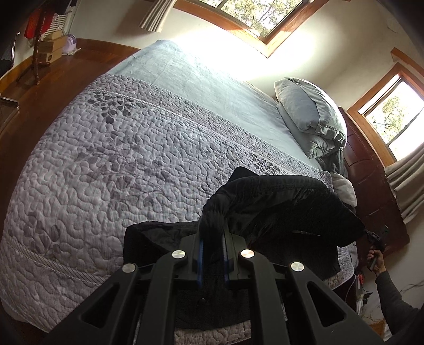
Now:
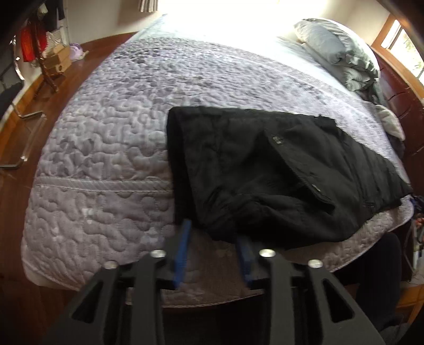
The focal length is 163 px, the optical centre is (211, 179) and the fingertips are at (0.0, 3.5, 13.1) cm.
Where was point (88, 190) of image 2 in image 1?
[59, 272]
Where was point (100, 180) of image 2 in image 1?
[68, 267]
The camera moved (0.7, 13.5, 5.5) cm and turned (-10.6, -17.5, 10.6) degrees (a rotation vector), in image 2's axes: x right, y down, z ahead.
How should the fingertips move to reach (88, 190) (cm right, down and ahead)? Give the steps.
Same point in image 1: (59, 272)
Lens distortion: too large to triangulate
Depth by eye ≈ 16.5 cm
Right of the camera ≈ -15.7 cm
Down from the camera ≈ 1.3 cm
From the fingertips = (right, down, depth) - fingertips = (-15.7, 1.3, 16.5) - (0.0, 3.5, 13.1) = (-15.7, -2.2, 3.4) cm
If I closed now, would that point be between the fingertips? no
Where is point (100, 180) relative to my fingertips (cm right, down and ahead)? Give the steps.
Same point in image 1: (68, 267)
Lens distortion: too large to triangulate
Depth by eye ≈ 17.3 cm
Right of the camera ≈ -14.2 cm
Down from the camera ≈ 0.0 cm
From the fingertips = (right, down, depth) - fingertips = (-14.2, 0.0, 17.3) - (0.0, 3.5, 13.1) = (-14.2, -3.5, 4.2) cm
If I closed now, would that point be between the fingertips? no
